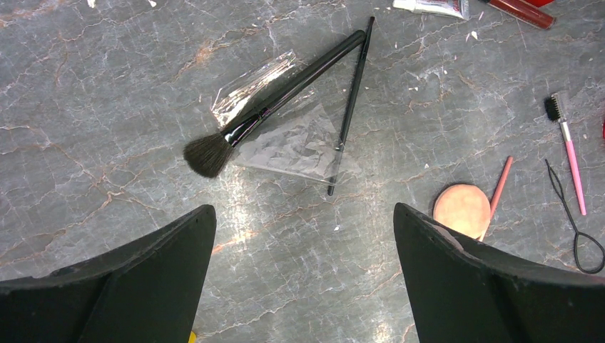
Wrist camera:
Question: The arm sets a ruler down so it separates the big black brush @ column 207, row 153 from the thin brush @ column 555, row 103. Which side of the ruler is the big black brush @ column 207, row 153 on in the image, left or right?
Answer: left

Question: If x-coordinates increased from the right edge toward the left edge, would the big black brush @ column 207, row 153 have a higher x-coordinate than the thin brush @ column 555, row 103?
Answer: yes

